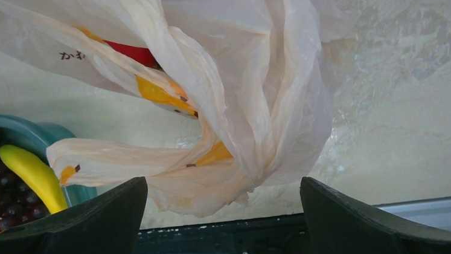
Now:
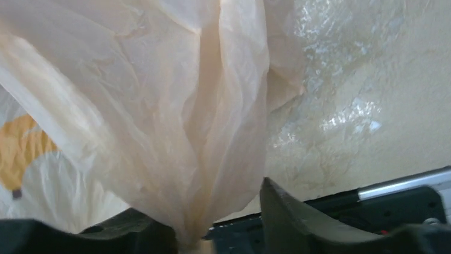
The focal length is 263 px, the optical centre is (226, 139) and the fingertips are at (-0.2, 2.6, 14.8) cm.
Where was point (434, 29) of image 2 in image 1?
[389, 113]
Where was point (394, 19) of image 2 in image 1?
[366, 101]
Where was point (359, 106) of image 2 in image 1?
[333, 153]
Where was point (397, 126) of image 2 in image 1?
[355, 171]
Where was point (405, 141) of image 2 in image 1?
[359, 183]
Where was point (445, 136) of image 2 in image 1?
[384, 184]
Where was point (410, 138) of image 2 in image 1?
[362, 181]
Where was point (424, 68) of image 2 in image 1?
[379, 136]
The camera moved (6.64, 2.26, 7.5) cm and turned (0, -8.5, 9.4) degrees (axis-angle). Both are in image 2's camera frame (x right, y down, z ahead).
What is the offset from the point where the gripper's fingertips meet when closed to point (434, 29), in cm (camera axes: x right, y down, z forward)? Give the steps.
Match in image 1: (389, 113)
Lens distortion: small
Corrected for the turn = (389, 113) rotated by (0, 8.5, -9.4) degrees = (441, 77)
Disparity in y = 77 - 29 = 48 px
Pixels from centre = 77 - 139 = -62 px
Depth = (focal length * move down - pixels from centre * move ahead) / disparity = (263 * 2.26 - (-62) * 7.5) / 48 = (594.38 - (-465)) / 48 = 1059.38 / 48 = 22.1 cm
Right of the camera ~ 17.7 cm
Down from the camera ~ -9.3 cm
Offset = (right, down, depth) - fingertips = (17.7, -9.3, 22.1) - (-0.2, 2.6, 14.8) = (17.9, -11.9, 7.3) cm
Between the fingers? no
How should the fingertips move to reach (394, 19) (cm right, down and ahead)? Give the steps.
Match in image 1: (366, 101)
Lens distortion: small
Corrected for the turn = (366, 101) rotated by (0, 8.5, -9.4) degrees = (411, 69)
Disparity in y = 69 - 19 = 50 px
Pixels from centre = 69 - 139 = -70 px
Depth = (focal length * move down - pixels from centre * move ahead) / disparity = (263 * 2.26 - (-70) * 7.5) / 50 = (594.38 - (-525)) / 50 = 1119.38 / 50 = 22.4 cm
Right of the camera ~ 14.5 cm
Down from the camera ~ -10.3 cm
Offset = (right, down, depth) - fingertips = (14.5, -10.3, 22.4) - (-0.2, 2.6, 14.8) = (14.7, -12.9, 7.6) cm
Between the fingers? no
